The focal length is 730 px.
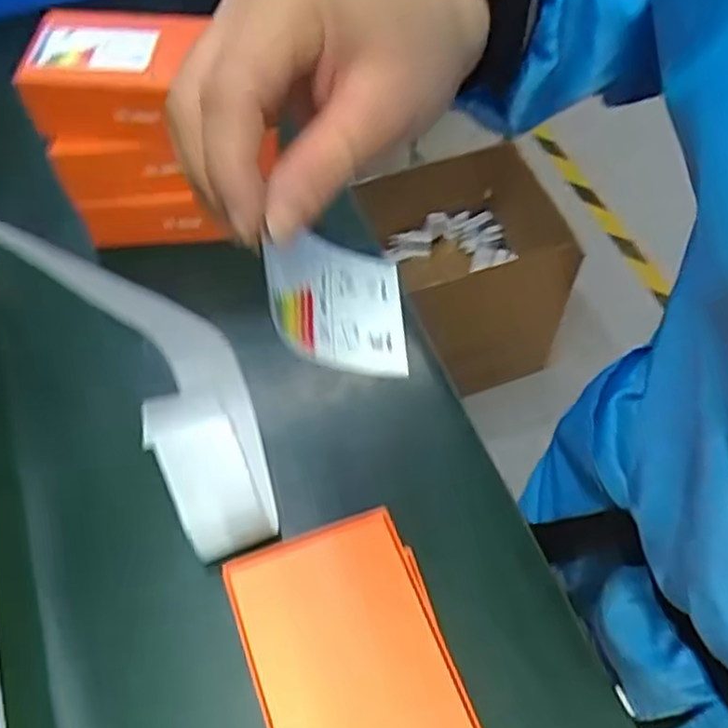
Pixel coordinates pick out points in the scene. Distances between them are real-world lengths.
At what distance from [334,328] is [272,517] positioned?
290mm

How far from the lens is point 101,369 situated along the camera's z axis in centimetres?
66.8

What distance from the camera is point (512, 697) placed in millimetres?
506

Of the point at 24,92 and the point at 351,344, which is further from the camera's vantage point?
the point at 24,92

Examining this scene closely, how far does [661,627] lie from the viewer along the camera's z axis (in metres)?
0.403

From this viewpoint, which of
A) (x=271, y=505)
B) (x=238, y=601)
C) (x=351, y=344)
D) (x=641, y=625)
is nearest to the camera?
(x=351, y=344)

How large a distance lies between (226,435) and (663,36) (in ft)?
1.272

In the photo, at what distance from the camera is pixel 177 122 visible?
22.9 centimetres

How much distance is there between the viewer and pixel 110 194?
2.204 feet

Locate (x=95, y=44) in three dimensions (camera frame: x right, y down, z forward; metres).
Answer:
(-0.221, -0.263, 0.602)

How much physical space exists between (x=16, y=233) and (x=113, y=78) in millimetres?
211

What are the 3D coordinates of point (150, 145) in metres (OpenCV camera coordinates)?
(-0.186, -0.189, 0.634)

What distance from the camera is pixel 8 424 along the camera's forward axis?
25.41 inches

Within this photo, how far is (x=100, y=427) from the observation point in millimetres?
661

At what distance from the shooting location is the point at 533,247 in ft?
3.879

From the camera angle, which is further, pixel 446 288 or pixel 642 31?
pixel 446 288

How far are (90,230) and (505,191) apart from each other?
66.6 cm

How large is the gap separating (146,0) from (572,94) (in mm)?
881

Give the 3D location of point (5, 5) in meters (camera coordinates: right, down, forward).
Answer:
(-0.477, -0.476, 0.973)

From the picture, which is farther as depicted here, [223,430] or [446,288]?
[446,288]

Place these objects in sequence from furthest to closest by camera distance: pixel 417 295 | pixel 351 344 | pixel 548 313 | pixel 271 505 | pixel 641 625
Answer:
pixel 548 313, pixel 417 295, pixel 271 505, pixel 641 625, pixel 351 344

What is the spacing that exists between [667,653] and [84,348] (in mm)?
539

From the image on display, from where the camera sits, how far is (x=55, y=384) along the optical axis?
0.660 m
